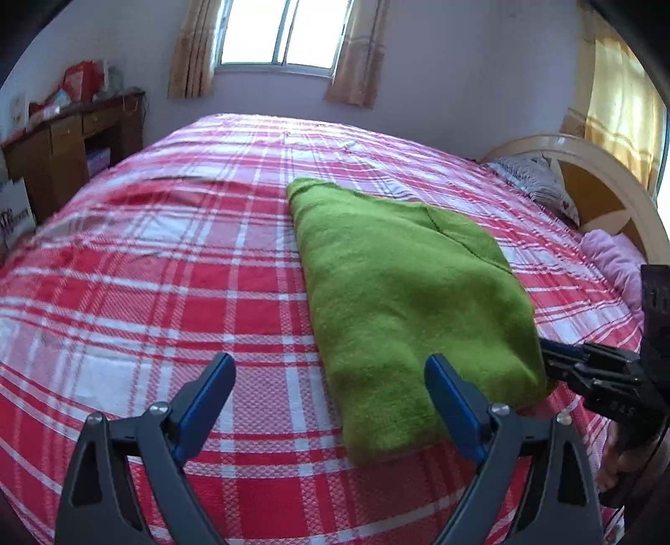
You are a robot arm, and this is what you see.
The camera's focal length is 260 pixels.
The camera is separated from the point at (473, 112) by 168.7 centimeters.
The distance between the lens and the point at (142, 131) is 144.3 centimeters.
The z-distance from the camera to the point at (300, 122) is 99.6 centimeters.
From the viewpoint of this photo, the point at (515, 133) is 124.9 centimeters away.
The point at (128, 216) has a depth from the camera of 23.1 centimeters.
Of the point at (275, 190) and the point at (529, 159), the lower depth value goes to the point at (275, 190).
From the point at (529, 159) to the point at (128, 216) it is 180.2 centimeters.
